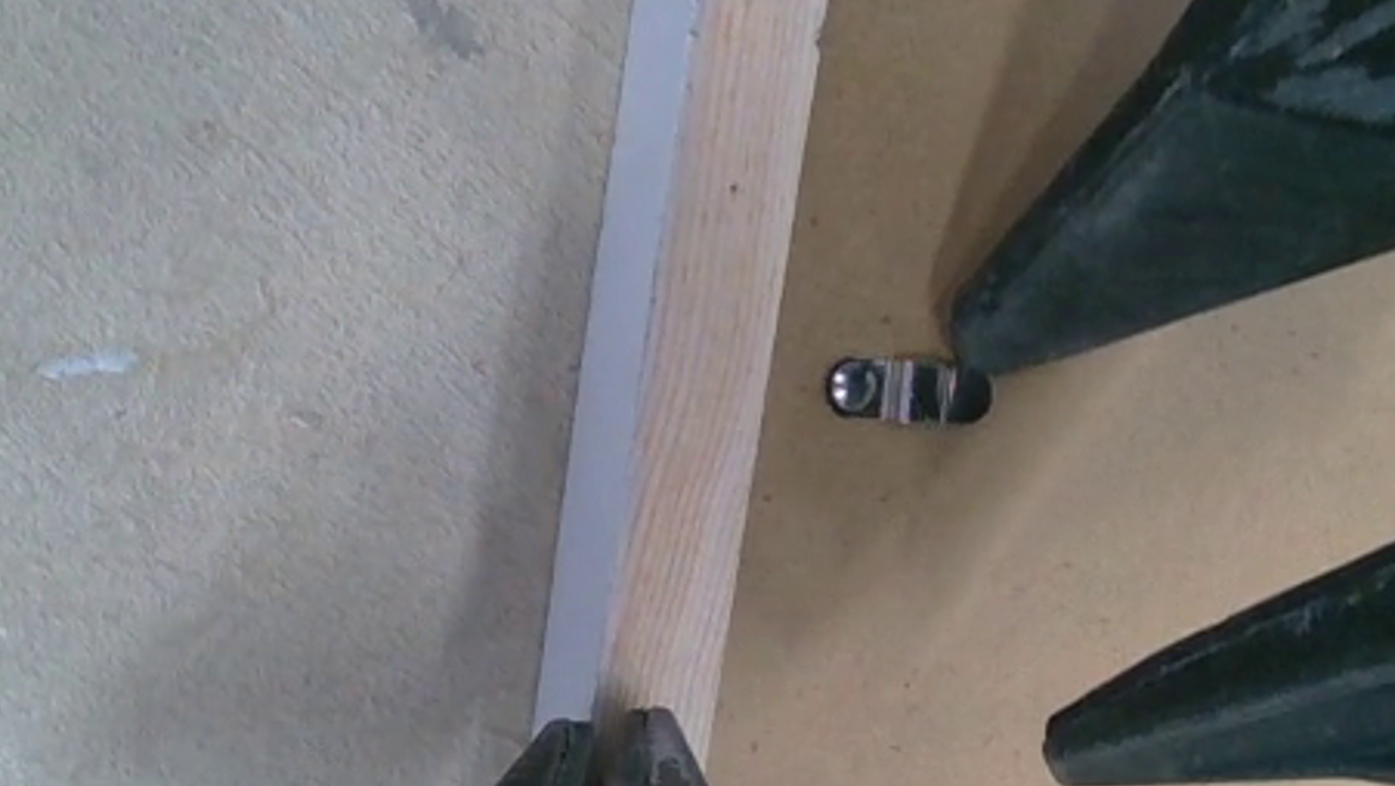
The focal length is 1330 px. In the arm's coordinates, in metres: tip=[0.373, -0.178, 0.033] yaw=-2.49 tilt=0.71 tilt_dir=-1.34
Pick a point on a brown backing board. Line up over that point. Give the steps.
Brown backing board: at (975, 564)
Going straight down, the gripper lands at: (563, 684)
Error right in the picture ≈ 0.054 m
Error up in the picture ≈ 0.013 m
Picture right, in the arm's axes = (cos(yaw), sin(yaw)) = (cos(-2.49), sin(-2.49)) = (-0.795, -0.606)
Picture up, in the arm's axes = (-sin(yaw), cos(yaw)) = (0.606, -0.795)
Move = error right × picture right + error up × picture up = 0.054 × (-0.795, -0.606) + 0.013 × (0.606, -0.795) = (-0.035, -0.043) m
New position = tip + move = (0.373, -0.178) + (-0.035, -0.043) = (0.338, -0.221) m
Length of the move = √((-0.035)² + (-0.043)²) = 0.055 m
Lined up already (within 0.02 m)? 0.055 ≥ 0.02, so no
